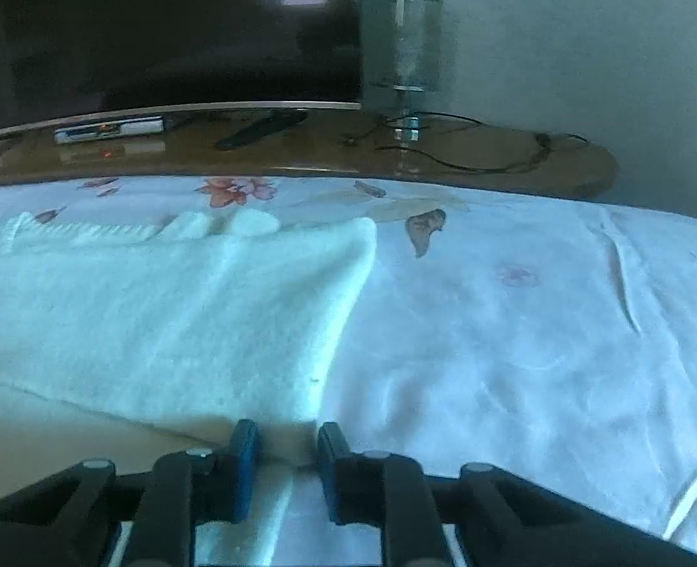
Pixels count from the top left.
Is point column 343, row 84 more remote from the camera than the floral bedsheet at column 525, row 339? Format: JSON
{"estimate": true}
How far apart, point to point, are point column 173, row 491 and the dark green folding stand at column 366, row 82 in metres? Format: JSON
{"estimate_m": null}
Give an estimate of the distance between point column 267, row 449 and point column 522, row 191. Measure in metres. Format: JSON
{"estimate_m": 0.608}
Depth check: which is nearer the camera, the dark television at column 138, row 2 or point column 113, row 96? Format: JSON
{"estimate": "dark television at column 138, row 2"}
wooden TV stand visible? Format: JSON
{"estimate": true}
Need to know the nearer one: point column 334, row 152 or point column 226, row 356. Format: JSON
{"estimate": "point column 226, row 356"}
